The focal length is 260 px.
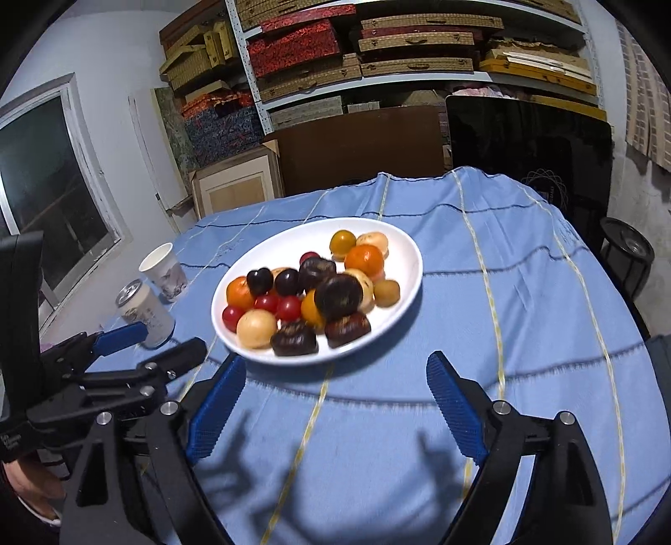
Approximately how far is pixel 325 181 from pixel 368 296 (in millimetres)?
1154

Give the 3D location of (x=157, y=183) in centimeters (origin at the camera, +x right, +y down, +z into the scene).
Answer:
(-107.6, -61.5, 118.7)

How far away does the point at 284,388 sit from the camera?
22.5cm

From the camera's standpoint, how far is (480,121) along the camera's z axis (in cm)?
82.2

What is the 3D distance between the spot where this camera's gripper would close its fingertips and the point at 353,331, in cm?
9.3

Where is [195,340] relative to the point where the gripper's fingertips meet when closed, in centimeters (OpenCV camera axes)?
(-9.2, -0.1, 1.6)

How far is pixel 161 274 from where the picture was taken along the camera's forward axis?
34.3 cm

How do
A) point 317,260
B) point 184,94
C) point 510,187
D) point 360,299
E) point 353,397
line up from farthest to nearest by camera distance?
point 184,94
point 510,187
point 317,260
point 360,299
point 353,397

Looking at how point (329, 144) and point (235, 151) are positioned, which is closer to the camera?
point (329, 144)

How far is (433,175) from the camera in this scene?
3.663 ft

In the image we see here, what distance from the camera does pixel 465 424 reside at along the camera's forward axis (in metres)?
0.07

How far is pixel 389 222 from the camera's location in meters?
0.42

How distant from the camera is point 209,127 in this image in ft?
4.11

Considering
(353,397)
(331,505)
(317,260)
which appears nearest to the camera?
(331,505)

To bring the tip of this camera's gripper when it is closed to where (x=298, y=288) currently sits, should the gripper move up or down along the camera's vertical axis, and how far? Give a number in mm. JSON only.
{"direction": "up", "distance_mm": 33}

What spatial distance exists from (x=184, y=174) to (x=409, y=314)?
171.3 centimetres

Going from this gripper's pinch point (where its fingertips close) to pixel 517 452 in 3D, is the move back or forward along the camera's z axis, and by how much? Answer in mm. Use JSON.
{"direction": "back", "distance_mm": 80}

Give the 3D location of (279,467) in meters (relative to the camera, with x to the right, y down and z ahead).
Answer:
(-0.046, 0.146, 0.167)

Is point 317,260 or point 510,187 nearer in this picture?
point 317,260

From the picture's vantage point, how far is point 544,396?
14.8cm

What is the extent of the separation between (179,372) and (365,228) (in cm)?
30.8

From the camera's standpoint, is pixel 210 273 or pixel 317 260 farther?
pixel 210 273

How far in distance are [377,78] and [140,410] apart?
4.371 ft

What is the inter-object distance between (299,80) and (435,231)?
1.14m

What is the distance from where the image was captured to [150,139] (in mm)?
1047

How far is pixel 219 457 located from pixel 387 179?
22.39 inches

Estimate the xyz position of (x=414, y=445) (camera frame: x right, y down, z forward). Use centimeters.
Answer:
(5.8, 12.0, 16.1)
